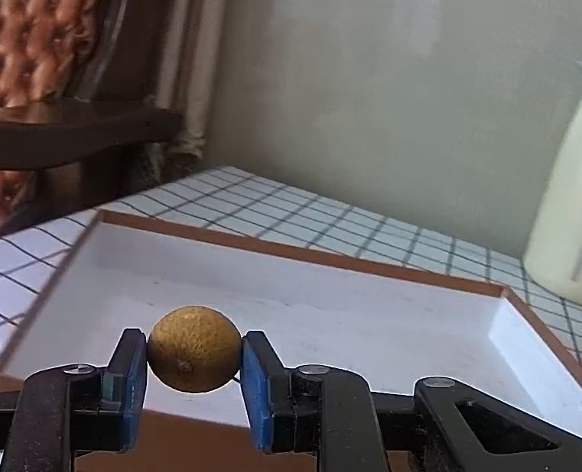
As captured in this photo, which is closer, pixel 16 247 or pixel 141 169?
pixel 16 247

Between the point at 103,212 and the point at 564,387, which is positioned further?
the point at 103,212

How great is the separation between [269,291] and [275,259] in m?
0.025

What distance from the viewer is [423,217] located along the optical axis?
77.3cm

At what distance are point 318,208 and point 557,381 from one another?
0.411 metres

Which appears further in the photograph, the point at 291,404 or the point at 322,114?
the point at 322,114

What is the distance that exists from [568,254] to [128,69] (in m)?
0.588

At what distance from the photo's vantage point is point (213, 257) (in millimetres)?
414

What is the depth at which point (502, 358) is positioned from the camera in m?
0.426

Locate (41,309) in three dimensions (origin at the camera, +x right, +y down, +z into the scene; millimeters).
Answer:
(-125, 39, 268)

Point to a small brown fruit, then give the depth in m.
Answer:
[195, 349], 0.133 m

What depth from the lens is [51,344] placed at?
27.2 centimetres

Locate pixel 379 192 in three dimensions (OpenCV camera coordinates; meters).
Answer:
(0.124, -0.059, 0.787)

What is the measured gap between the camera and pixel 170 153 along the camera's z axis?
2.698ft

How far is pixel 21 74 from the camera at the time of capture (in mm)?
652

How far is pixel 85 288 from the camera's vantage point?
1.124 ft

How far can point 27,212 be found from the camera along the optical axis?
24.90 inches

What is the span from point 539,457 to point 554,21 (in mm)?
734
